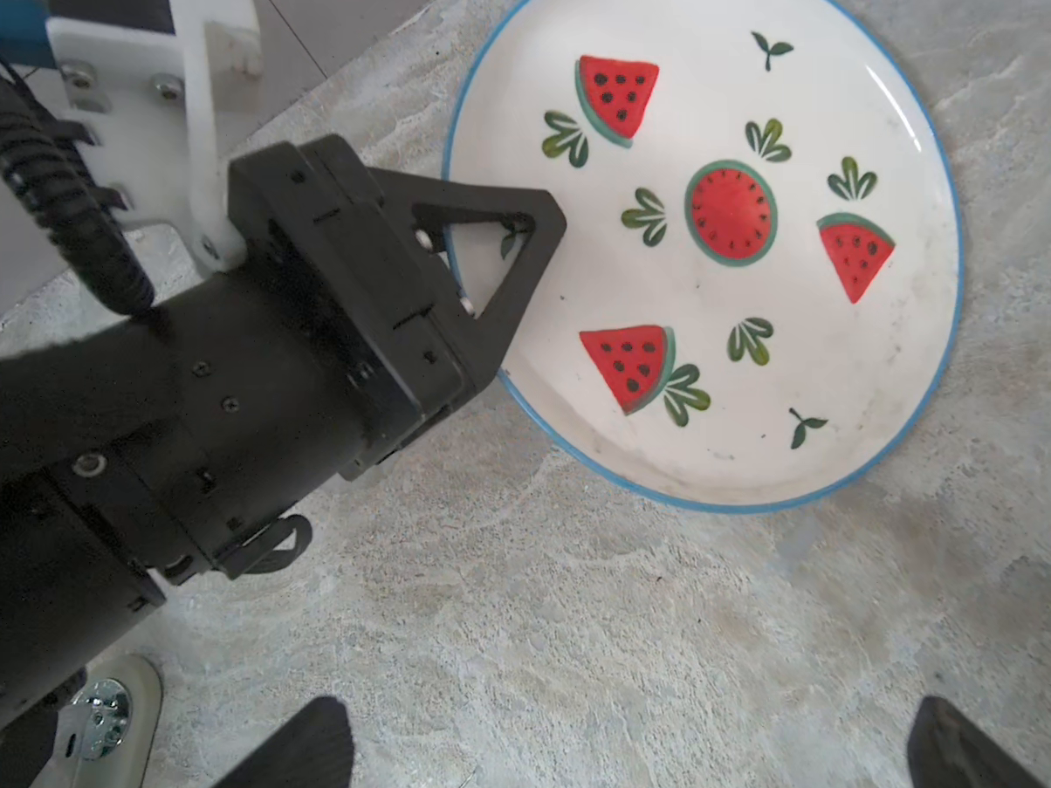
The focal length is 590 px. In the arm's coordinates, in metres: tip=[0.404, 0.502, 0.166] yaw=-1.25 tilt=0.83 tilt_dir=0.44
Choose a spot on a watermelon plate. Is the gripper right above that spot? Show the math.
Watermelon plate: at (713, 222)
Where the gripper would land: (657, 673)
Error right in the picture ~ 0.030 m
Error up in the picture ~ 0.158 m
Picture right, in the arm's axes = (cos(yaw), sin(yaw)) = (cos(-1.25), sin(-1.25)) = (0.315, -0.949)
Picture up, in the arm's axes = (-sin(yaw), cos(yaw)) = (0.949, 0.315)
Move = error right * picture right + error up * picture up = 0.030 * (0.315, -0.949) + 0.158 * (0.949, 0.315) = (0.159, 0.021) m
Target = tip + move = (0.404, 0.502) + (0.159, 0.021) = (0.563, 0.523) m
Length of the move = sqrt(0.159**2 + 0.021**2) = 0.160 m
Lined up (within 0.02 m)? 0.160 >= 0.02, so no
